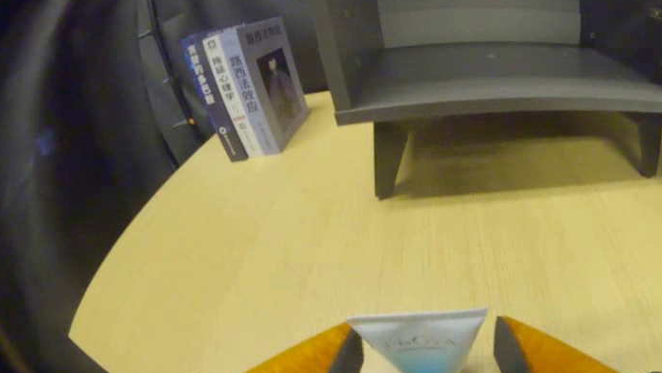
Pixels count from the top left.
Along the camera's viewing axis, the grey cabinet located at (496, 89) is 271 mm out.
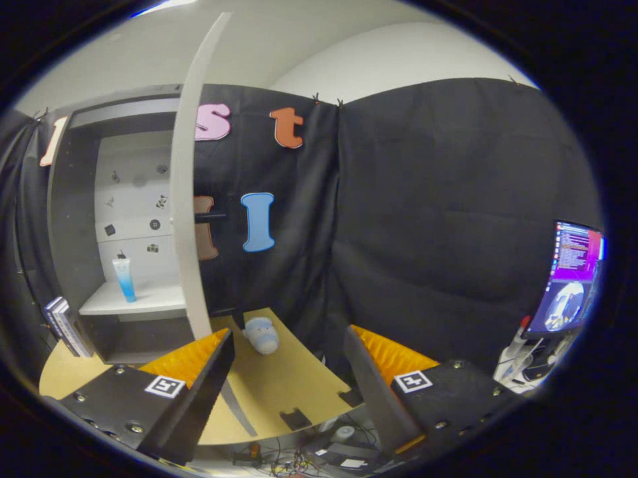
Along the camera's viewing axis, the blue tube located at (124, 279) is 349 mm out.
